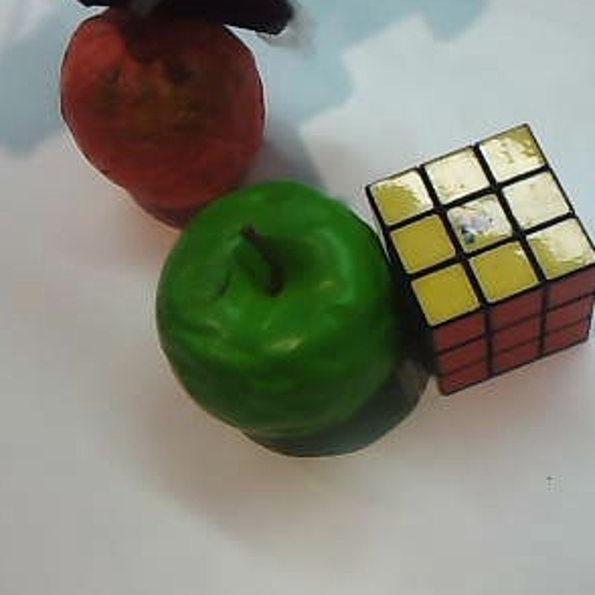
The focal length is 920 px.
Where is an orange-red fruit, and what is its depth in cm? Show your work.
Location: (162, 100)
Edge pixels: (96, 167), (231, 32)
Size in the image = √((231 − 96)² + (167 − 32)²) = 191 px
True size ≈ 6.6 cm
Distance = focal length × true size / size in the image = 920 × 6.6 / 191 = 31.8 cm
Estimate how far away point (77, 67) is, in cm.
30.6
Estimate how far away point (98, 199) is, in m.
0.378
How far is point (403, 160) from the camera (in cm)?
36.6
